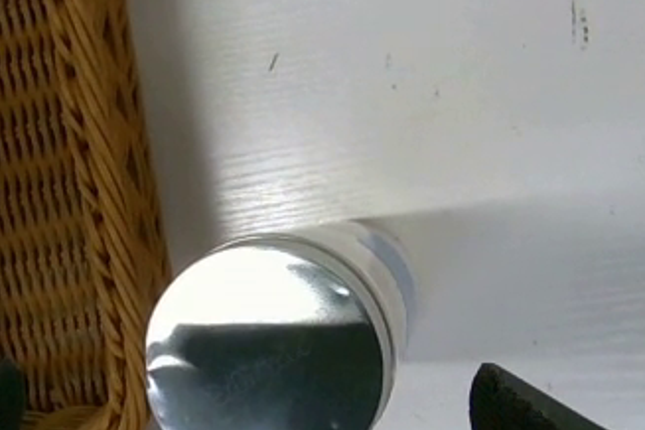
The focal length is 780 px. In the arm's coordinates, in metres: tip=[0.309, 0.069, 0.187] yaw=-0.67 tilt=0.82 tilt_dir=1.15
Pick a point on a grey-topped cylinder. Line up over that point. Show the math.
Grey-topped cylinder: pixel (277, 338)
Spot straight below the gripper: (274, 356)
Gap right in the image ≈ 0.000 m
Gap up in the image ≈ 0.004 m
Image right, in the arm's axes = (cos(yaw), sin(yaw)) = (cos(-0.67), sin(-0.67)) = (0.784, -0.621)
Image up, in the arm's axes = (-sin(yaw), cos(yaw)) = (0.621, 0.784)
Move = gap right · image right + gap up · image up = 0.000 · (0.784, -0.621) + 0.004 · (0.621, 0.784) = (0.002, 0.003) m
New position = tip + move = (0.309, 0.069) + (0.002, 0.003) = (0.311, 0.072) m
Length of the move = √(0.002² + 0.003²) = 0.004 m
Lined up before moving (within 0.02 m)? 0.004 < 0.02, so yes
